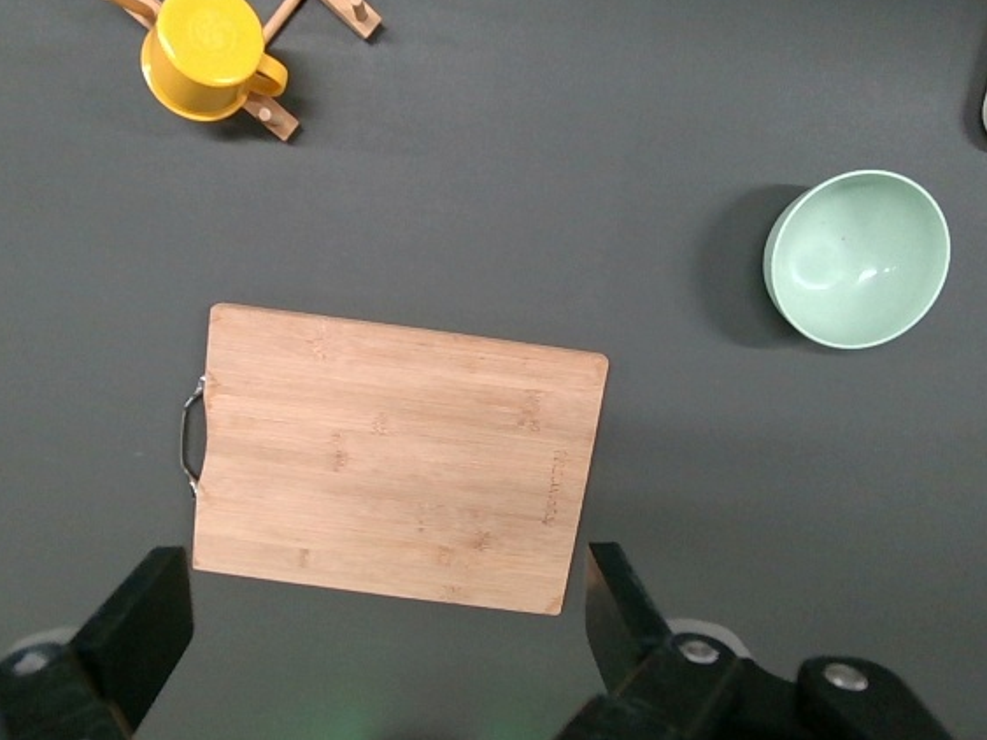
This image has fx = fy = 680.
Query: Tell me the width of the wooden cutting board in the real world.
[1] 32.3 centimetres
[2] 50.3 centimetres
Result: 1
Query: Estimate how far from the lens the yellow cup is.
[1] 23.1 centimetres
[2] 43.1 centimetres
Result: 2
Query: How far off is the wooden cutting board from whoever took this picture?
[1] 101.9 centimetres
[2] 57.5 centimetres
Result: 2
Query: Find the distance between the mint-green bowl and the camera.
[1] 20.3 centimetres
[2] 54.4 centimetres
[3] 33.2 centimetres
Result: 2
Query: Estimate, in the real 3D scene, the distance from the yellow cup at (x=204, y=60) to the mint-green bowl at (x=858, y=249).
[1] 11.2 centimetres
[2] 51.3 centimetres
[3] 30.9 centimetres
[4] 18.6 centimetres
Result: 2
